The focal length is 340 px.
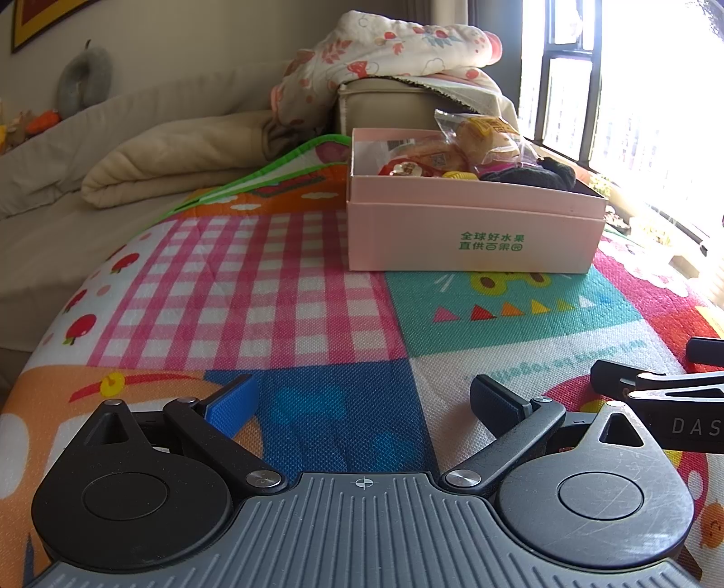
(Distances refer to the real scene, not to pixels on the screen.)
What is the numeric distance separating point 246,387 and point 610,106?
283.5cm

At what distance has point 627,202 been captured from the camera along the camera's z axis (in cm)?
165.8

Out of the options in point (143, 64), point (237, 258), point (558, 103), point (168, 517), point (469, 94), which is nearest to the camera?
point (168, 517)

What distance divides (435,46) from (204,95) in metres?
0.720

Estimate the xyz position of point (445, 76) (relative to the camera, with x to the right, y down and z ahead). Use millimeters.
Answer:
(130, -355, 444)

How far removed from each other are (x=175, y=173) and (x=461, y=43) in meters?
0.554

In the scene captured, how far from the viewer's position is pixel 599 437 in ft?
0.215

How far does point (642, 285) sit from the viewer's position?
0.223 m

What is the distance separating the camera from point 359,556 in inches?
1.63

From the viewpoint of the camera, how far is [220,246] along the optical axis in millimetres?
260

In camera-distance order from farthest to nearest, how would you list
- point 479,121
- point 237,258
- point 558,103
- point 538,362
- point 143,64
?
point 558,103 → point 143,64 → point 479,121 → point 237,258 → point 538,362

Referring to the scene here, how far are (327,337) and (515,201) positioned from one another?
146 mm

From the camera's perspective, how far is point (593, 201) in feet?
0.648

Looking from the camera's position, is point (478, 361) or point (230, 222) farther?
point (230, 222)

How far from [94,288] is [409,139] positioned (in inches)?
12.89

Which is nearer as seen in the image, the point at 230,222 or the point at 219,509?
the point at 219,509

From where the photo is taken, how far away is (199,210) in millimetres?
319

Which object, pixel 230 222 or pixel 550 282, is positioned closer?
pixel 550 282

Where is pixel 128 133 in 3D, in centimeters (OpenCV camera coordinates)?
(-73.4, -51.8, 77.5)

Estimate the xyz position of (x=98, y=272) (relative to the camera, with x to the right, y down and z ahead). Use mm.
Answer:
(-244, -24, 241)

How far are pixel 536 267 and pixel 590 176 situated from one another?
2428 millimetres

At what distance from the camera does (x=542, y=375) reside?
0.157 m

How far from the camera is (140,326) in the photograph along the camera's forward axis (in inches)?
7.06
